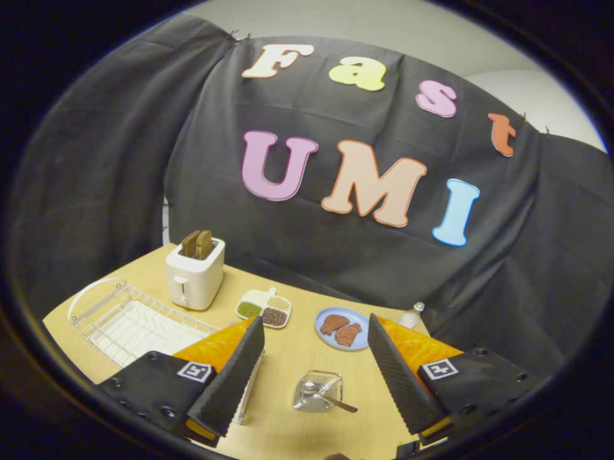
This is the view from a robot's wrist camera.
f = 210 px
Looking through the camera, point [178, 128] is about 79.2 centimetres away.
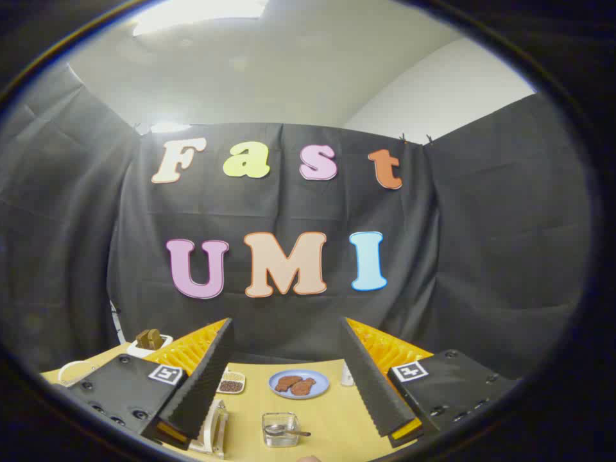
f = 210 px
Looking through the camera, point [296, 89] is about 196.2 centimetres away.
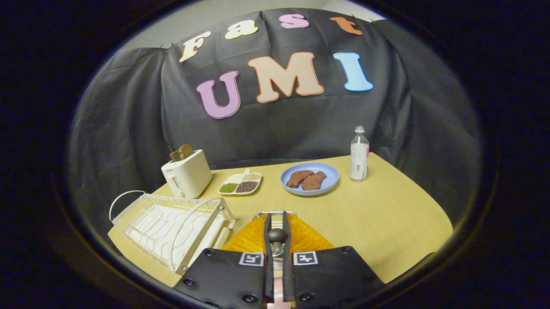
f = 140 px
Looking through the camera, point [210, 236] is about 26.8 centimetres away.
